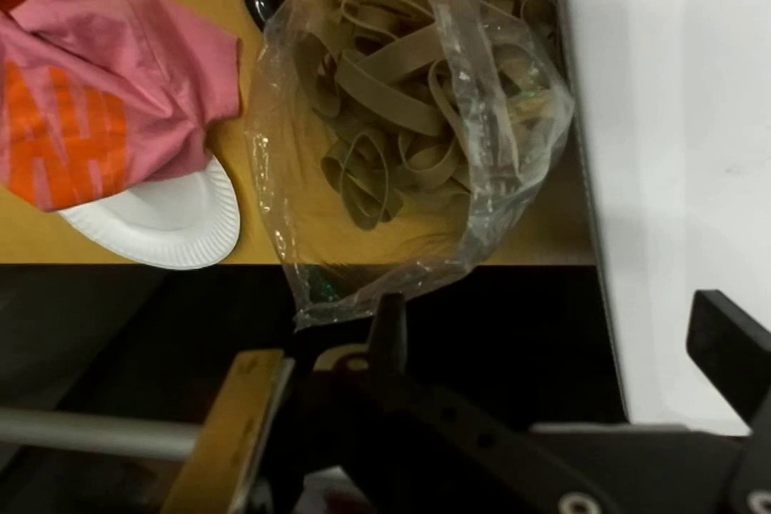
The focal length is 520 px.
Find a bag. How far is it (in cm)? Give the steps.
Position in the image: (410, 111)
Edges: (252, 171), (572, 116)
Size in pixels = sqrt((572 - 252)^2 + (171 - 116)^2) = 325 px
Physical size ≈ 13.5 cm
Distance from the camera = focal length * physical size / size in pixels = 520 * 13.5 / 325 = 21.6 cm
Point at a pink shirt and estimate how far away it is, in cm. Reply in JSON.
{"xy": [118, 84], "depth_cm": 37.5}
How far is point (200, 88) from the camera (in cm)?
41.4
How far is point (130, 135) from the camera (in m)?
0.41
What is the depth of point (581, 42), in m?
0.20
